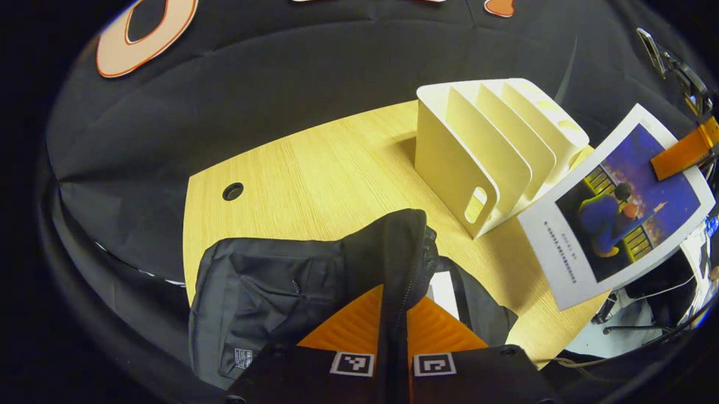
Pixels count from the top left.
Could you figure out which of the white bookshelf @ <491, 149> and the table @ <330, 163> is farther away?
The table.
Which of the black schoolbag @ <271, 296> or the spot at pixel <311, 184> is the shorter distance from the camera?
The black schoolbag @ <271, 296>.
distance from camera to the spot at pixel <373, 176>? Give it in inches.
19.5 in.
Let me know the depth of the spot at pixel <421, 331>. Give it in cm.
8.9 cm.
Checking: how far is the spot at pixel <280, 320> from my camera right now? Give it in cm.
26.9 cm.
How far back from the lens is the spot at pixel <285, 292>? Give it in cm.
29.5 cm.
